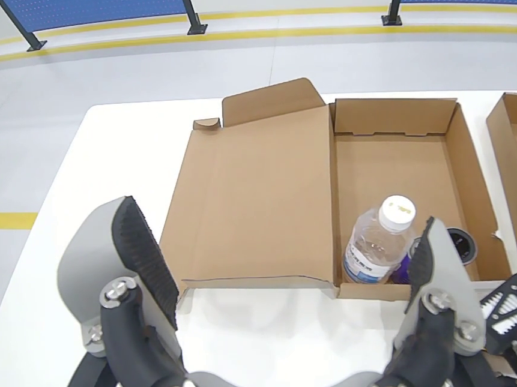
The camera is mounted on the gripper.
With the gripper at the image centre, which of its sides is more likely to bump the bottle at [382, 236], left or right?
right
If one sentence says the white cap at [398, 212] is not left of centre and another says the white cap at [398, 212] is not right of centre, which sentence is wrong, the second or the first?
the second
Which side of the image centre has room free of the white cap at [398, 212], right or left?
left
